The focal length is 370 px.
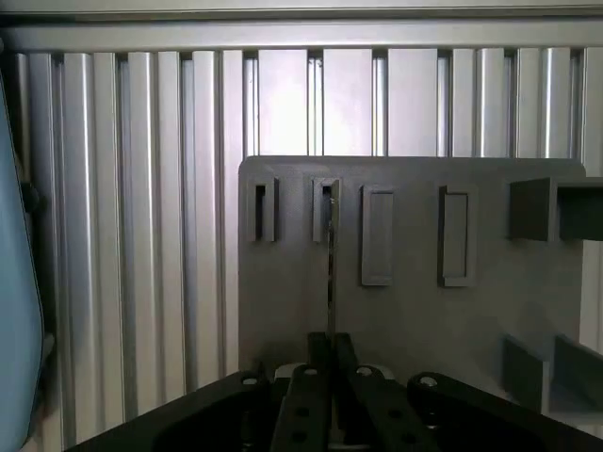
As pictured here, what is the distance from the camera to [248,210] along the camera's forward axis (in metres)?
0.202

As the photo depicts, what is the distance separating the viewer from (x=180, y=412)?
84 millimetres

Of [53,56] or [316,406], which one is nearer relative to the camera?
[316,406]

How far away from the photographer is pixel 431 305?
222mm

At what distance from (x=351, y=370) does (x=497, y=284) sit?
0.492ft

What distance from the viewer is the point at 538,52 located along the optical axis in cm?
22.4

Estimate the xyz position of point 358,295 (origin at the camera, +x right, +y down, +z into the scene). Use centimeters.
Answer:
(3.5, 3.9, 22.3)

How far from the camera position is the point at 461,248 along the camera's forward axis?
0.700 feet

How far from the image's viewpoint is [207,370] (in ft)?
0.763

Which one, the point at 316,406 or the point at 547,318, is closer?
the point at 316,406

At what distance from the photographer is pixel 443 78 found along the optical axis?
229 millimetres

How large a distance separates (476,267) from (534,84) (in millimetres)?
119

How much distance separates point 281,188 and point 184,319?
0.102 m

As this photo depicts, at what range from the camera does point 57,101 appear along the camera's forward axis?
230 millimetres

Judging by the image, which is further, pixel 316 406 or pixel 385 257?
pixel 385 257

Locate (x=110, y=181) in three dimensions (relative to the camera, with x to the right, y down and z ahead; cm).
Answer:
(-11.9, -3.1, 23.0)

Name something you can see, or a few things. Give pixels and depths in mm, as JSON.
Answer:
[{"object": "grey holder", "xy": [415, 319], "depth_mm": 223}]

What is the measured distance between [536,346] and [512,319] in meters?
0.023
